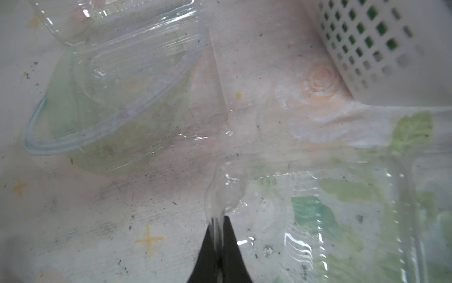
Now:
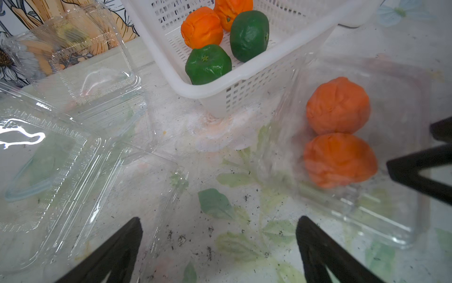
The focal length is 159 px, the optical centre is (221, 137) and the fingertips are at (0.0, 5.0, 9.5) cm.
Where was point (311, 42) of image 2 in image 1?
out of view
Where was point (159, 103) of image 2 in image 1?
[228, 39]
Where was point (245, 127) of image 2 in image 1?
[374, 112]
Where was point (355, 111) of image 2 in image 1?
out of view
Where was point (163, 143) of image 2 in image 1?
[238, 113]
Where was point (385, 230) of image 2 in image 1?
out of view
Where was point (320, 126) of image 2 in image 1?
out of view
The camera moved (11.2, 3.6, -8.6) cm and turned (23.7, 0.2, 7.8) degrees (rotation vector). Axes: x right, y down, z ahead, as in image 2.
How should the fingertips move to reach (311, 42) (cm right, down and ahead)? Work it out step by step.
Same point in image 1: out of view, so can't triangulate
Depth by eye ≈ 18.4 cm
Right of the camera ≈ 10.5 cm
Down from the camera ≈ -10.3 cm
Offset = (right, down, depth) − fingertips = (10.5, -10.3, 18.4) − (0.0, 5.0, 9.5) = (10.5, -15.3, 8.9) cm
Between the fingers? no
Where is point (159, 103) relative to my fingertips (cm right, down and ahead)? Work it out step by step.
Same point in image 1: (228, 39)
Lens distortion: small
With the camera's turn undone = (228, 39) rotated by (-23.7, -0.2, -7.8) degrees = (219, 115)
Parallax in x = 219 − 159 = 60 px
Pixels from centre = 219 − 221 = -2 px
Depth = (focal length × move right − pixels from centre × move ahead) ÷ parallax = (159 × 11.2 − (-2) × (-8.6)) ÷ 60 = (1780.8 − 17.2) ÷ 60 = 1763.6 ÷ 60 = 29.4 cm
Right of the camera ≈ -11.3 cm
Down from the camera ≈ -5.8 cm
Offset = (right, down, depth) − fingertips = (-11.3, -5.8, 29.4) − (0.0, 5.0, 9.5) = (-11.3, -10.8, 19.9) cm
Between the fingers? no
